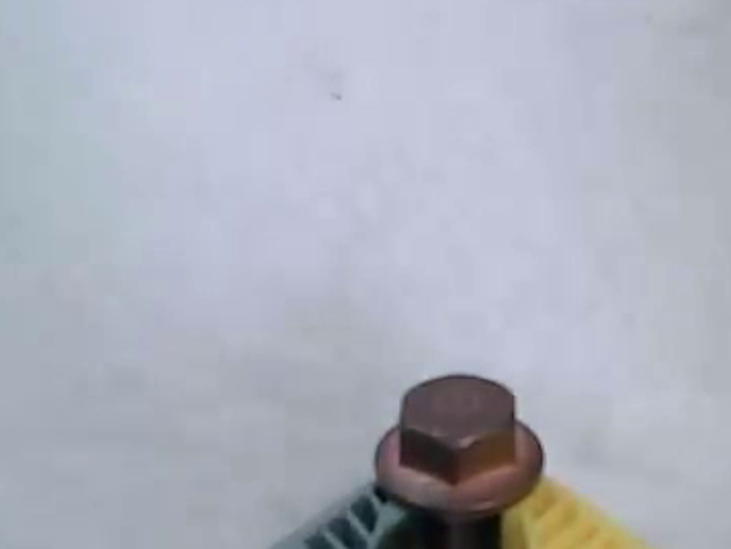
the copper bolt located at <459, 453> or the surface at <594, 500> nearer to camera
the copper bolt located at <459, 453>
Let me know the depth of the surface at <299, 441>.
0.169m
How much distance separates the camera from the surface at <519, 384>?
0.160m
